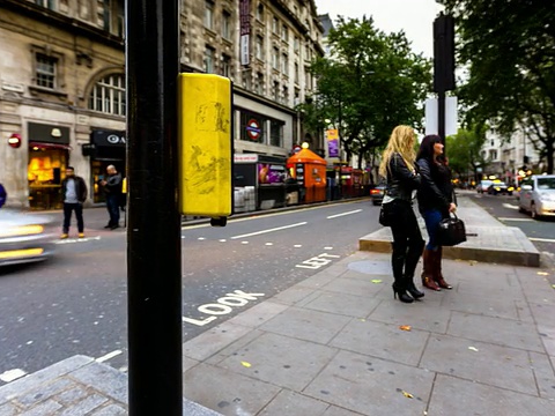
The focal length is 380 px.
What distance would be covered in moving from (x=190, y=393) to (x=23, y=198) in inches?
707

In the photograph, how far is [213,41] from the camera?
1108 inches

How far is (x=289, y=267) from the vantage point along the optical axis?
20.7 feet

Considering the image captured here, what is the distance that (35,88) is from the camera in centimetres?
1719

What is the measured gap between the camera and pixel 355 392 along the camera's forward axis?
2399 mm

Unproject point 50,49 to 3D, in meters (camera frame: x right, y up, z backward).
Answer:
(-10.58, 7.41, -17.87)

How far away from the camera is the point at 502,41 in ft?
68.8

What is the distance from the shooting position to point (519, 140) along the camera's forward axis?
70691mm

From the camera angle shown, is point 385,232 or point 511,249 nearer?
point 511,249

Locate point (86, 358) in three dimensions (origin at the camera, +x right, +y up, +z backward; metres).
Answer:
(-1.32, -1.04, -2.64)

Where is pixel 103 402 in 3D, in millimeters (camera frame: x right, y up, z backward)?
(-944, -1057, -2082)

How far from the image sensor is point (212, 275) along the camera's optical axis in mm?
5684

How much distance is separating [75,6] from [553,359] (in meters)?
23.0

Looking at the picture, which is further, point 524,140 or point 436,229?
point 524,140

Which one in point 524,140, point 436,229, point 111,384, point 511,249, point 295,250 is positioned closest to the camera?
point 111,384

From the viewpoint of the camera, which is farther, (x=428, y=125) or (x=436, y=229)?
(x=428, y=125)

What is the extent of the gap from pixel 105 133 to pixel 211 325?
1865 centimetres

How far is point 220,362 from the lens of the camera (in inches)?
111

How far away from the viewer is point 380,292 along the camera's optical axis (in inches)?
183

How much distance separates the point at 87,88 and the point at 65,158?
3.89 metres

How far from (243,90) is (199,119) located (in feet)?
97.9

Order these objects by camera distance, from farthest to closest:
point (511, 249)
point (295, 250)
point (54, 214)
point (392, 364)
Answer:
point (54, 214), point (295, 250), point (511, 249), point (392, 364)

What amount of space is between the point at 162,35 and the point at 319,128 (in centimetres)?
3794
